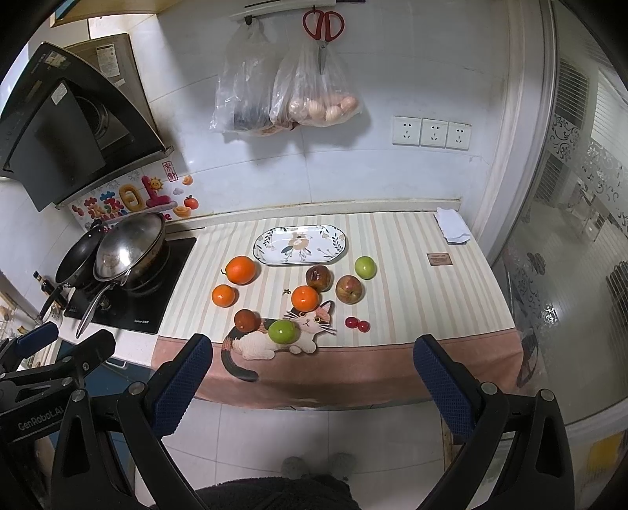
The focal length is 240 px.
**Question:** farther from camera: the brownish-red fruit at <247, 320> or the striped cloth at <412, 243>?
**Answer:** The striped cloth

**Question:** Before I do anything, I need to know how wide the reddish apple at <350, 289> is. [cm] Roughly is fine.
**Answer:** 7 cm

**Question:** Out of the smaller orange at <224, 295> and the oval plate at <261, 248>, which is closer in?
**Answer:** The smaller orange

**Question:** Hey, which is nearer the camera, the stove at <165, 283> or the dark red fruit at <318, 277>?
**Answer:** The dark red fruit

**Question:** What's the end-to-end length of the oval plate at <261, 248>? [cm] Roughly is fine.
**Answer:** 29 cm

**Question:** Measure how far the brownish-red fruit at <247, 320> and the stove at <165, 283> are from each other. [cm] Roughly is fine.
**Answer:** 38 cm

